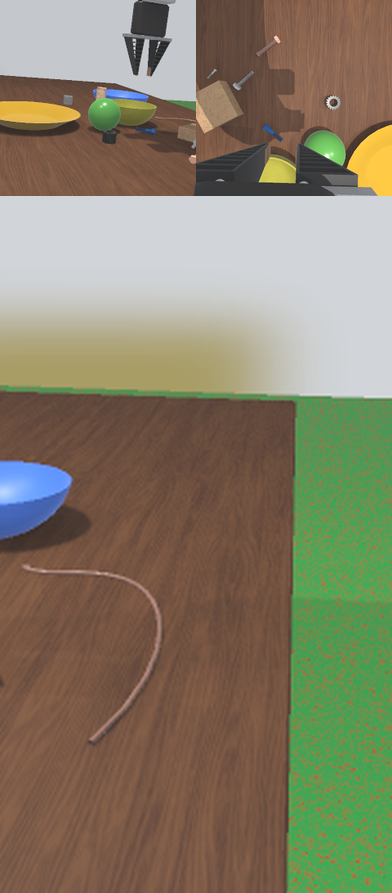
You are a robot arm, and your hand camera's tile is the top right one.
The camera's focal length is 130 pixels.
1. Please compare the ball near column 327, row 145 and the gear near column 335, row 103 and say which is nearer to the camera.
ball
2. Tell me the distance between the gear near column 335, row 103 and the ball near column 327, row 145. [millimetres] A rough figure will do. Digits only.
79
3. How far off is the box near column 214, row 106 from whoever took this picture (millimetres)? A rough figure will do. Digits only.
232
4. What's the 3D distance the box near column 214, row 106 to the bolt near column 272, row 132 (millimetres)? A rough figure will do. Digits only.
107
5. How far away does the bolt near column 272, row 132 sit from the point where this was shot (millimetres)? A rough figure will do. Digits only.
243
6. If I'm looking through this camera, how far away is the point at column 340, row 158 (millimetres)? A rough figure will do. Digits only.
187
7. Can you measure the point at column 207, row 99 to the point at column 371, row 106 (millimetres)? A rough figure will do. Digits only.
289
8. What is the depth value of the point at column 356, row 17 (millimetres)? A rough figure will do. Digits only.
237
